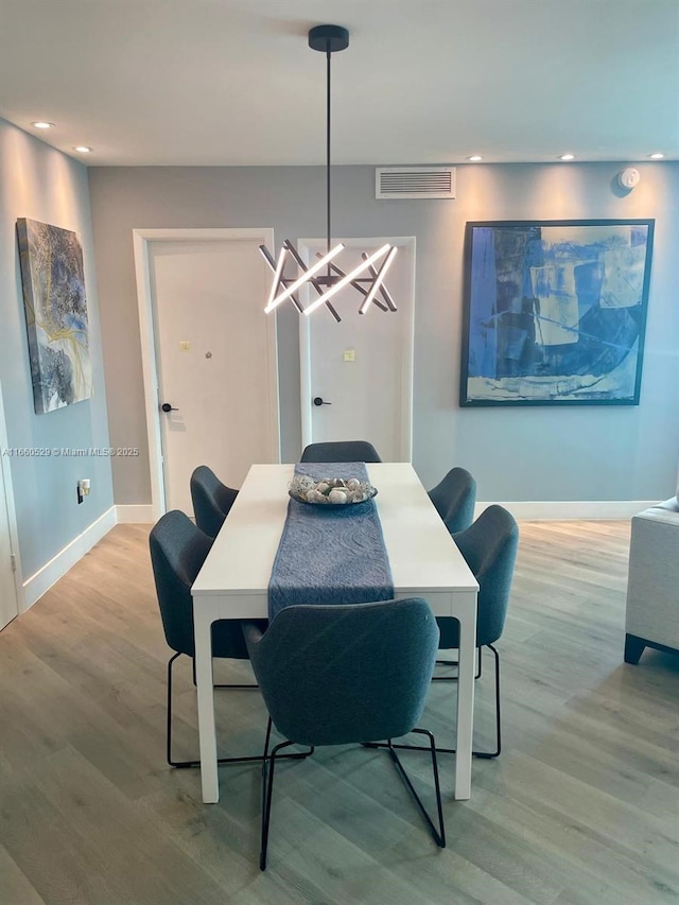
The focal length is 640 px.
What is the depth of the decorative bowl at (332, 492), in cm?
263.3
